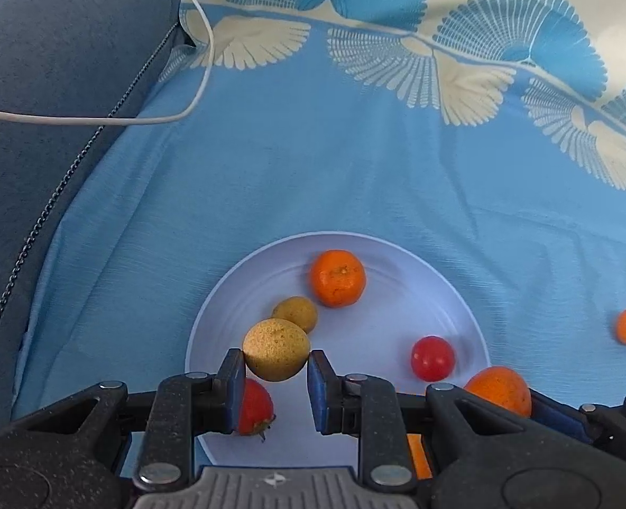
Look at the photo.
Measure how much further back the blue patterned cloth located at (342, 164) is relative to the white plate located at (442, 291).
Options: 41 millimetres | 71 millimetres | 23 millimetres | 125 millimetres
Answer:
71 millimetres
Has the yellow-brown round fruit located at (276, 349) got more than 300 millimetres of space between it and the camera?
Options: Yes | No
Answer:
No
I'd like the distance from the camera to pixel (92, 325).
Options: 132 millimetres | 230 millimetres
Answer:
230 millimetres
camera to pixel (169, 211) distance pls
Options: 410 millimetres | 812 millimetres | 291 millimetres | 577 millimetres
Answer:
291 millimetres
What distance separates pixel (340, 458) from the camera?
Options: 301 millimetres | 213 millimetres
Answer:
213 millimetres
I'd like the distance from the camera to pixel (529, 383).
Options: 259 millimetres | 122 millimetres
Answer:
259 millimetres
closer to camera: pixel (121, 211) or pixel (14, 317)?
Options: pixel (14, 317) | pixel (121, 211)
Answer:
pixel (14, 317)
